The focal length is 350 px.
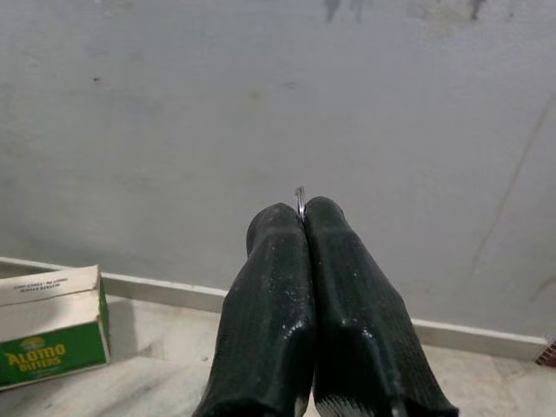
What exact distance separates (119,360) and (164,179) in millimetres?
487

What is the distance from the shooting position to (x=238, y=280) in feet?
0.219

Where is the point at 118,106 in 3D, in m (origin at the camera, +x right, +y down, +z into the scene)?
(-0.354, -0.216, 0.787)

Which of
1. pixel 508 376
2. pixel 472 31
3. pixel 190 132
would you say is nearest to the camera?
pixel 472 31

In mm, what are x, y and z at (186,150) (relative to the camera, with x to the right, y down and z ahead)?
(-208, -120, 805)

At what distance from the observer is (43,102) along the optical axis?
2.655 ft

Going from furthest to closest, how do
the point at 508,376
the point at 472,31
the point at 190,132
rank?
the point at 508,376, the point at 190,132, the point at 472,31

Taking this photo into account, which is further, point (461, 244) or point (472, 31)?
point (461, 244)

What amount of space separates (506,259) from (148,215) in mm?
876

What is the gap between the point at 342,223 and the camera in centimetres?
8.2

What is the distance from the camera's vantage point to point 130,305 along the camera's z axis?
1.042 meters

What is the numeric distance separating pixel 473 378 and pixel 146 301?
0.933 metres

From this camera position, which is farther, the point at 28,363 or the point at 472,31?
the point at 28,363

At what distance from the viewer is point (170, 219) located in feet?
2.927

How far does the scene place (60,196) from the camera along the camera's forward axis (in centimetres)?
90.2

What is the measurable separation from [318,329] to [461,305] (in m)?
1.014

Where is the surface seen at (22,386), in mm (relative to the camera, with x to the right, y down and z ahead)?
(-613, 439, 851)

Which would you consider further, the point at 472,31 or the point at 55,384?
the point at 55,384

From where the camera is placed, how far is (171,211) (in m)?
0.881

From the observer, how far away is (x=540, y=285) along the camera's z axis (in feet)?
2.823

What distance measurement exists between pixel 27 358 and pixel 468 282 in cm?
105.8

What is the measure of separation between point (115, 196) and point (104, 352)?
1.263 feet

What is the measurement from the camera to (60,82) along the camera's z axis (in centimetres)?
79.2
